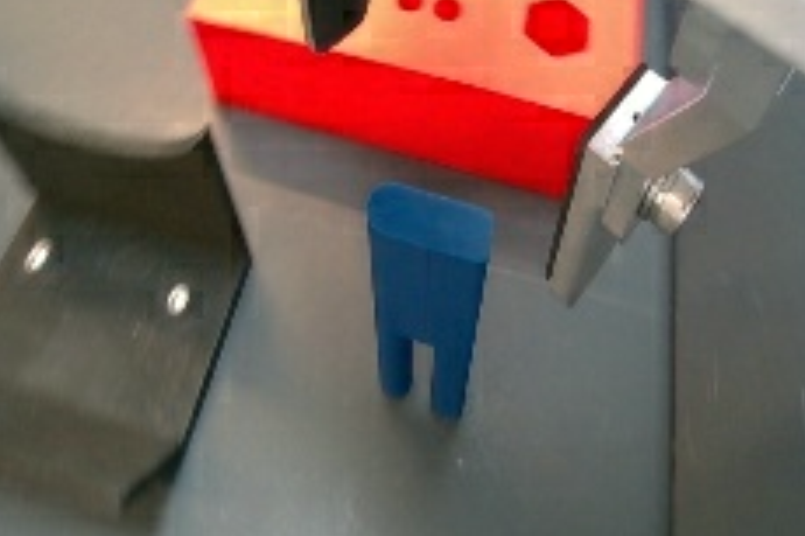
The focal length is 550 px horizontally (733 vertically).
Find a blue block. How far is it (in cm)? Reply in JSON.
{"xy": [428, 250], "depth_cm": 16.5}
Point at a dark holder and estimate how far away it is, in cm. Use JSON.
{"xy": [106, 320], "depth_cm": 25.5}
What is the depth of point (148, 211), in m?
0.26
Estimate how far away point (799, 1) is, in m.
0.06
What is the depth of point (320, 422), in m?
0.24
